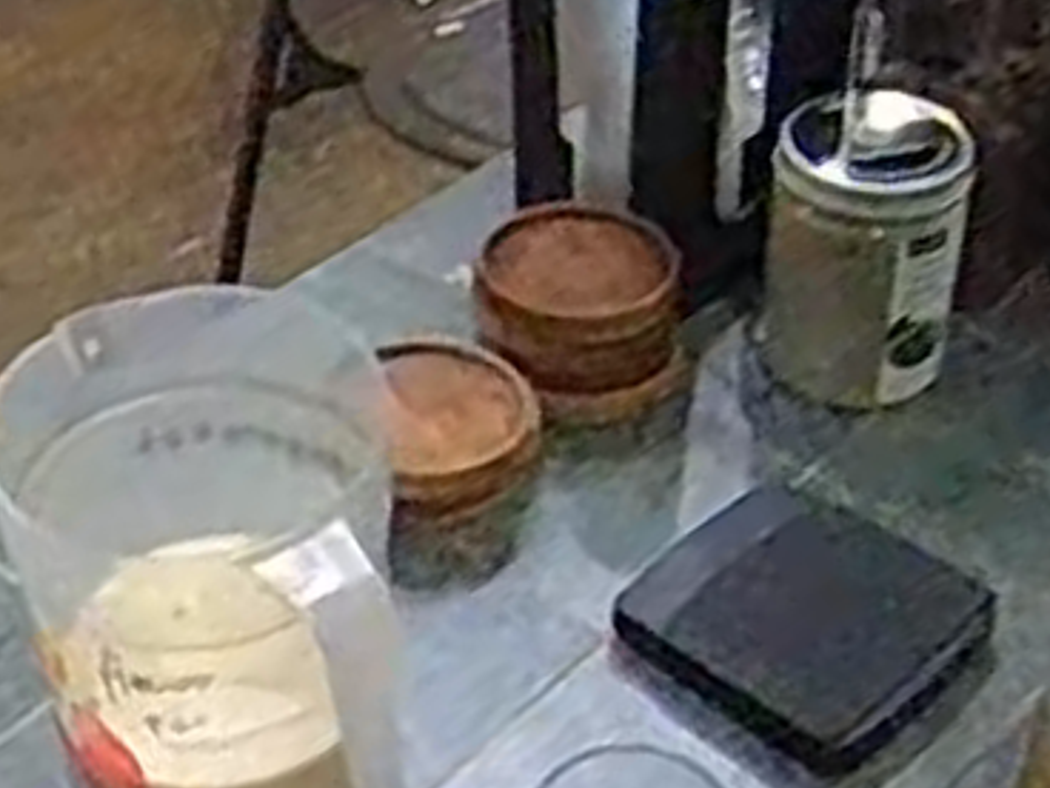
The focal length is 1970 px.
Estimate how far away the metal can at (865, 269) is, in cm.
94.9
